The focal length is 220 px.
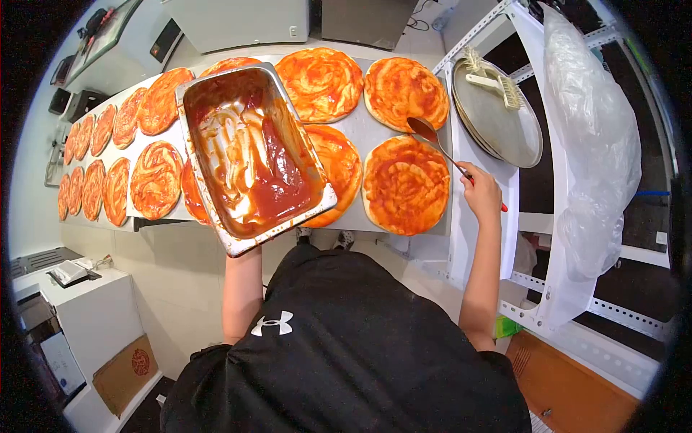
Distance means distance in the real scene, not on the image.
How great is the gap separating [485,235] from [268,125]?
40.6 centimetres

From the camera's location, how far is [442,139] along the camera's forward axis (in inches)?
22.24

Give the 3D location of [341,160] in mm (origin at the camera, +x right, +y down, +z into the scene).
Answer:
(-16, -156, 487)

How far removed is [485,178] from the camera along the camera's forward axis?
0.338 m

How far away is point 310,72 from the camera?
0.465 meters

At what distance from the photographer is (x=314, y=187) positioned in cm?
29.0

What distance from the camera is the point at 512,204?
54.5 cm

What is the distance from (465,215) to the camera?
510 millimetres

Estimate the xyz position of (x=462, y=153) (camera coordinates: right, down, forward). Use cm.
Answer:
(30.3, -20.0, 50.6)

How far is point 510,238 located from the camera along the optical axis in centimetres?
55.5

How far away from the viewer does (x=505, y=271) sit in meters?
0.563

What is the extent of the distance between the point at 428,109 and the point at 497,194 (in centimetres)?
31.6

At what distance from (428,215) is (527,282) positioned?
0.390 meters

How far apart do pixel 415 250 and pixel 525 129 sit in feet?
2.107

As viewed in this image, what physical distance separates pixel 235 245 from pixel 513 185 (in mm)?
736

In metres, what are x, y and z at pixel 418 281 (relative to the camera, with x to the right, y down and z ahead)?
(0.502, 0.373, 1.504)

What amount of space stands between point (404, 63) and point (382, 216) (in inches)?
17.92

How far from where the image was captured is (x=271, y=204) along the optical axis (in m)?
0.299
